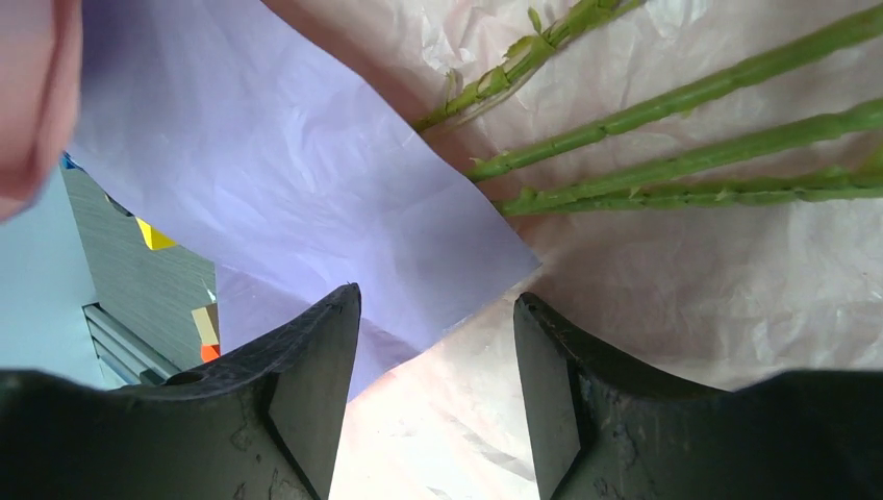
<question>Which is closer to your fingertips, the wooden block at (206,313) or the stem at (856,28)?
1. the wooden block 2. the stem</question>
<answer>2. the stem</answer>
